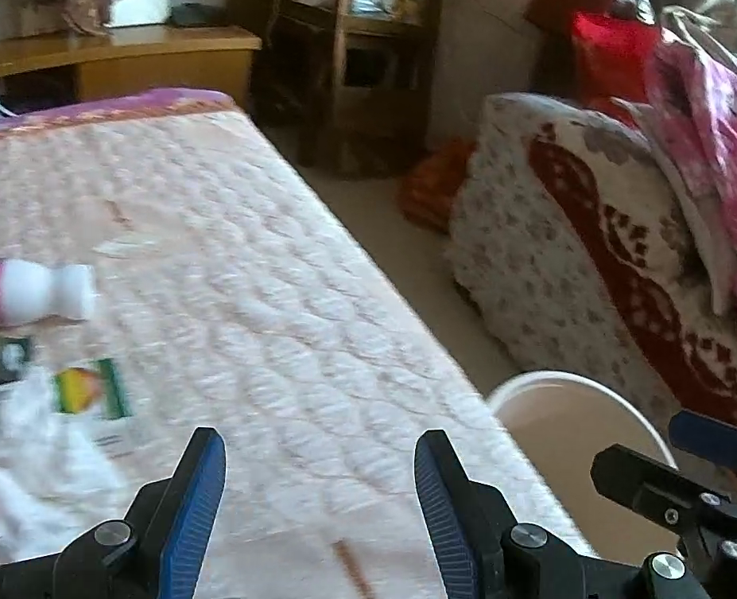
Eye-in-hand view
Estimate the true distance between pixel column 174, row 317 and pixel column 552, row 319. (Unit: cm) Digits only. 74
please estimate depth for pixel column 4, row 431
(Unit: cm) Digits only. 17
If you measured from the camera, would pixel column 48, row 435 or pixel column 478, row 295 be closer? pixel column 48, row 435
What is the depth separation between pixel column 242, row 393 and pixel column 552, row 319, the farther of the two? (Unit: cm) Digits only. 59
What depth does the camera see pixel column 174, row 317 at? (Unit: cm) Digits only. 33
dist pixel column 4, row 431 to pixel column 242, row 393? (Unit: cm) Digits only. 15
